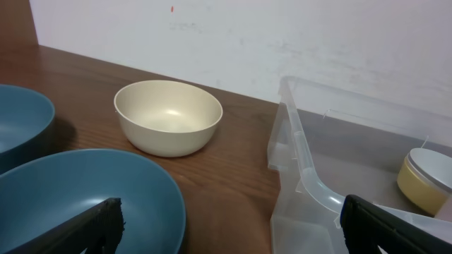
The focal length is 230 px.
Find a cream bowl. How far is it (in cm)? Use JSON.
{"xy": [170, 113], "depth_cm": 44.7}
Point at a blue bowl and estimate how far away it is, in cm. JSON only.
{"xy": [55, 186], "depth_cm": 23.5}
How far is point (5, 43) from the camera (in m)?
0.53
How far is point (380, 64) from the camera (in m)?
0.55
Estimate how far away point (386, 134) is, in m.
0.41
